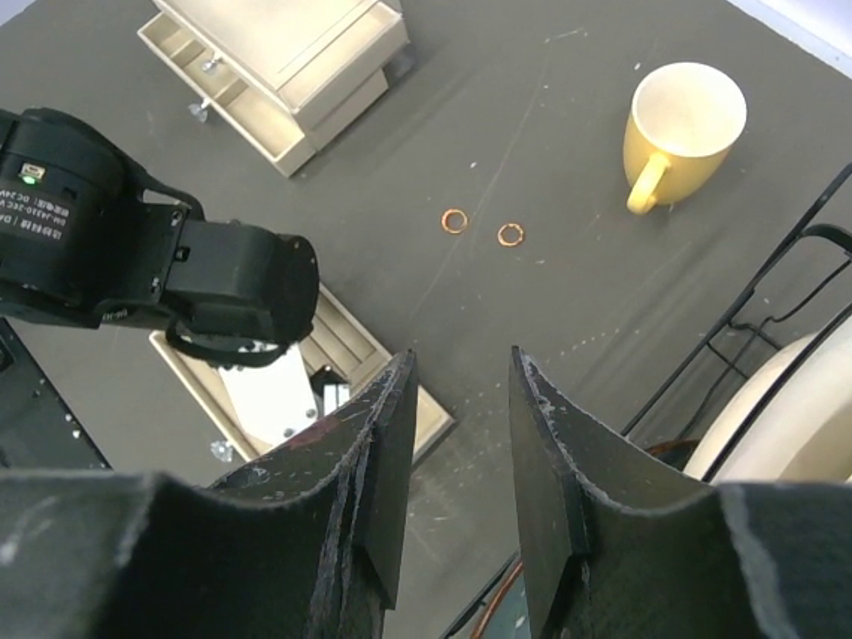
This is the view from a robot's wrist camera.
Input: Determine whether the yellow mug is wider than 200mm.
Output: Nope
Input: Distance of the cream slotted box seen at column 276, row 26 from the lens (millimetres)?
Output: 549mm
